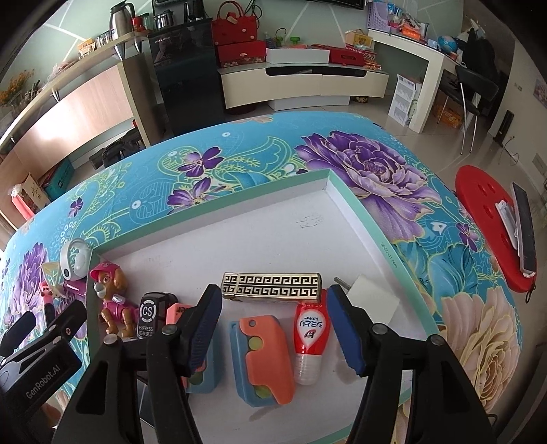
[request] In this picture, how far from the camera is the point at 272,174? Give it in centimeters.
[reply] Approximately 25.8 centimeters.
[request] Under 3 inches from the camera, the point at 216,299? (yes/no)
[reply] No.
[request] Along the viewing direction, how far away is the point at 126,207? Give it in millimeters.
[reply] Approximately 239 millimeters.
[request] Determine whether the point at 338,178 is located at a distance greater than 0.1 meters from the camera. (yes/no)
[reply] Yes.
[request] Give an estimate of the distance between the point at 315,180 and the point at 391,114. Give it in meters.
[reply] Approximately 1.684 meters.
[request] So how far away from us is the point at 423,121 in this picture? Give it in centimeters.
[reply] Approximately 112.5 centimeters.
